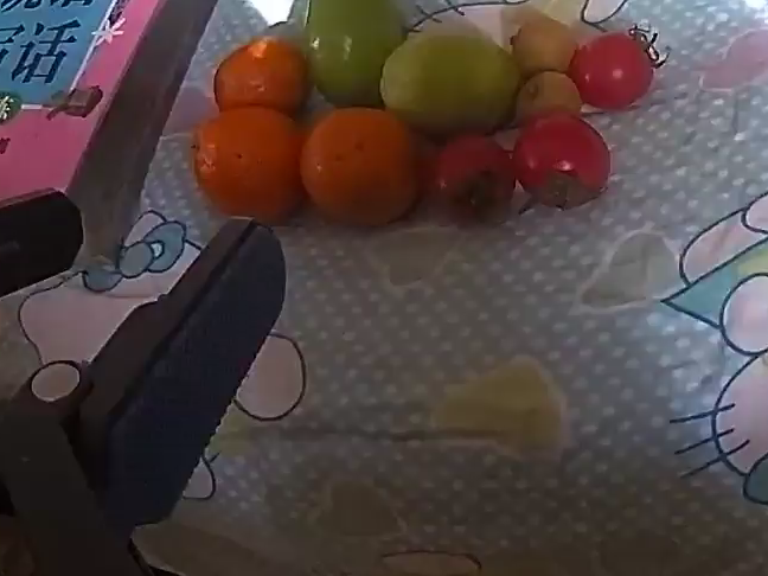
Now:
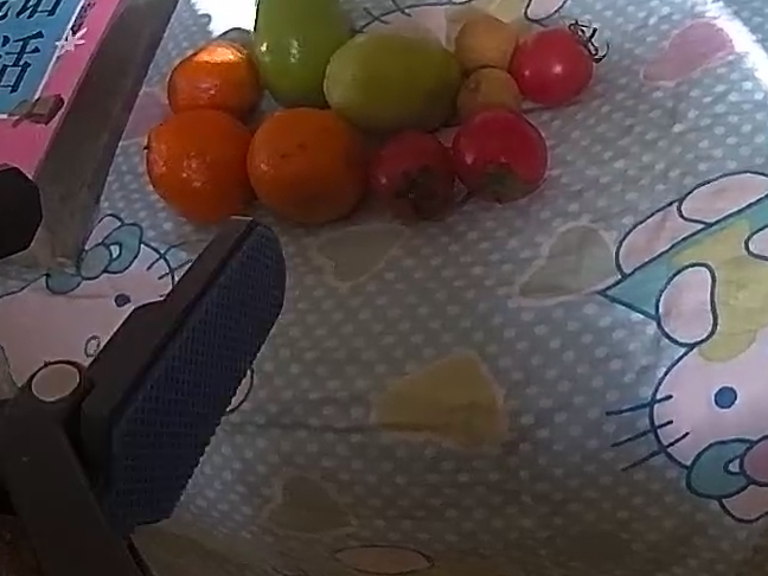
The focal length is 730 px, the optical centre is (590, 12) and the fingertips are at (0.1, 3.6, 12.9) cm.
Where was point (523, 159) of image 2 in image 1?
[585, 165]
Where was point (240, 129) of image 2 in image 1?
[291, 128]
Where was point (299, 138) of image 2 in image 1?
[355, 139]
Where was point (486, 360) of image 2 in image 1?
[547, 368]
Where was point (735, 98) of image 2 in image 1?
out of view
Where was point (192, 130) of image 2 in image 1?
[241, 128]
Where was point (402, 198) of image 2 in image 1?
[462, 202]
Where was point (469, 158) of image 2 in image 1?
[532, 162]
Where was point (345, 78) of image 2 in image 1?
[403, 79]
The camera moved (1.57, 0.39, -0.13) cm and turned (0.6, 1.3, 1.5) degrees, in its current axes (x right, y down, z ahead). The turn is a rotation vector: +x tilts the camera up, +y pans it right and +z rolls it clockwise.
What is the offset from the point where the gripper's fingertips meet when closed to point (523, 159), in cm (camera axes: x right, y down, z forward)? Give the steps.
Match in image 1: (585, 165)
Lens distortion: small
Corrected for the turn = (585, 165) rotated by (-0.6, -1.3, -1.5) degrees = (573, 173)
Disparity in x = 573 − 523 = 50 px
Pixels from centre = 573 − 590 = -17 px
Depth = (focal length × move right − pixels from centre × move ahead) / disparity = (730 × 1.57 − (-17) × (-0.13)) / 50 = (1146.1 − 2.21) / 50 = 1143.89 / 50 = 22.9 cm
Right of the camera = (x − centre x) × depth / focal length = (523 − 590) × 22.9 / 730 = -2.1 cm
Down from the camera = (y − centre y) × depth / focal length = (159 − 12) × 22.9 / 730 = 4.6 cm
Offset = (right, down, depth) − fingertips = (-2.1, 4.6, 22.9) − (0.1, 3.6, 12.9) = (-2.2, 1.0, 10.0) cm
If I closed now, would that point be between the fingertips? no
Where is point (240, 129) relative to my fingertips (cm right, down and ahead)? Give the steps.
Match in image 1: (291, 128)
Lens distortion: too large to triangulate
Estimated depth ≈ 23.0 cm
Right of the camera ≈ -12.2 cm
Down from the camera ≈ 4.1 cm
Offset = (right, down, depth) − fingertips = (-12.2, 4.1, 23.0) − (0.1, 3.6, 12.9) = (-12.3, 0.5, 10.1) cm
If I closed now, would that point be between the fingertips? no
